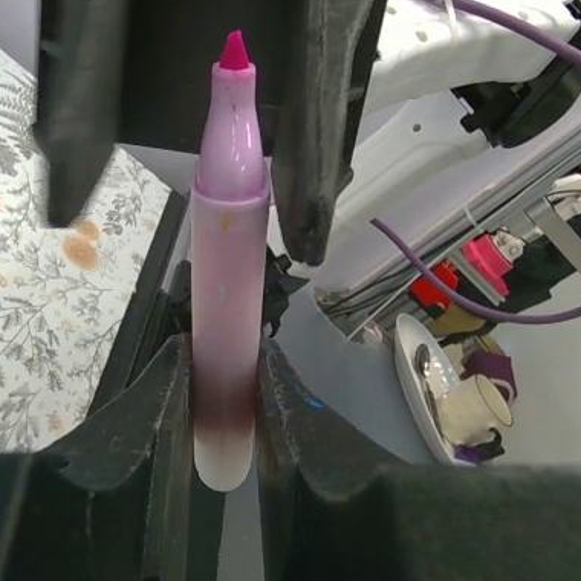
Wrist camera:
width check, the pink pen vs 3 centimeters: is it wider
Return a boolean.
false
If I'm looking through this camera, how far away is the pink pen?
about 10.3 centimeters
